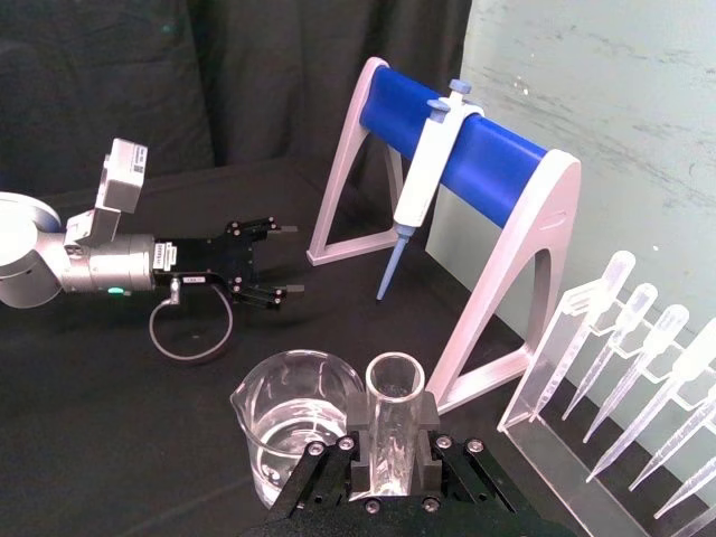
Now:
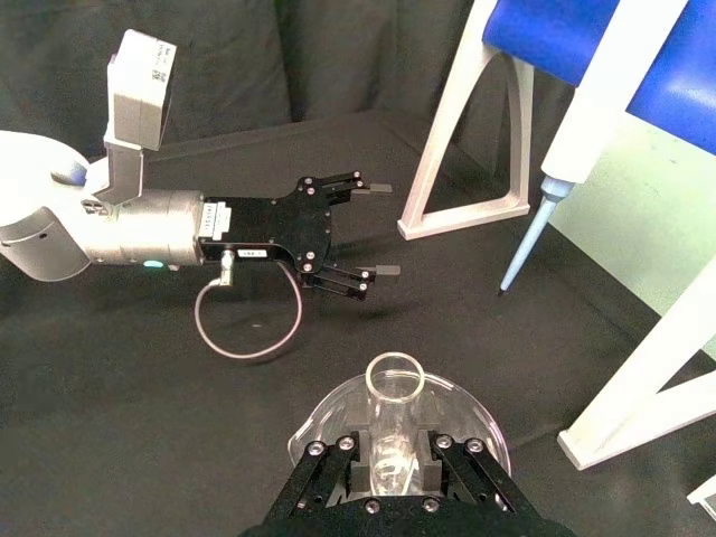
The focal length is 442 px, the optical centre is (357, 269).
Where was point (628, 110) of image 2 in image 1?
[441, 181]
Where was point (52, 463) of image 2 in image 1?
[34, 450]
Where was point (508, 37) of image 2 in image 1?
[374, 123]
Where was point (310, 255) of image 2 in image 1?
[238, 280]
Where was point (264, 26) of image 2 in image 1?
[191, 89]
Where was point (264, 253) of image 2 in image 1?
[203, 279]
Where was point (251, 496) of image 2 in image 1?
[199, 456]
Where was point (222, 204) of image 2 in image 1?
[169, 243]
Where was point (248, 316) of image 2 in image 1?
[188, 329]
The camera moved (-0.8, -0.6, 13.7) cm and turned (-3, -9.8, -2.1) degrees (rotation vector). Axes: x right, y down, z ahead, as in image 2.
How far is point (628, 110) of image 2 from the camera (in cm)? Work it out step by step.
Same point in image 1: (441, 181)
Lens distortion: small
With the camera's turn undone = (441, 181) rotated by (3, 9.8, 2.1) degrees = (528, 156)
Disparity in x = 528 - 628 = -100 px
Pixels from centre = 528 - 357 = 171 px
Depth = (focal length * move right - pixels from centre * move ahead) / disparity = (442 * (-0.8) - 171 * 13.7) / (-100) = (-353.6 - 2342.7) / (-100) = -2696.3 / (-100) = 27.0 cm
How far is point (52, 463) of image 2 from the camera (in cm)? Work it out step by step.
Same point in image 1: (34, 450)
Lens distortion: small
With the camera's turn undone = (34, 450) rotated by (3, 9.8, 2.1) degrees = (137, 398)
Disparity in x = 137 - 52 = 85 px
Pixels from centre = 137 - 357 = -220 px
Depth = (focal length * move right - pixels from centre * move ahead) / disparity = (442 * (-0.8) - (-220) * 13.7) / 85 = (-353.6 - (-3014)) / 85 = 2660.4 / 85 = 31.3 cm
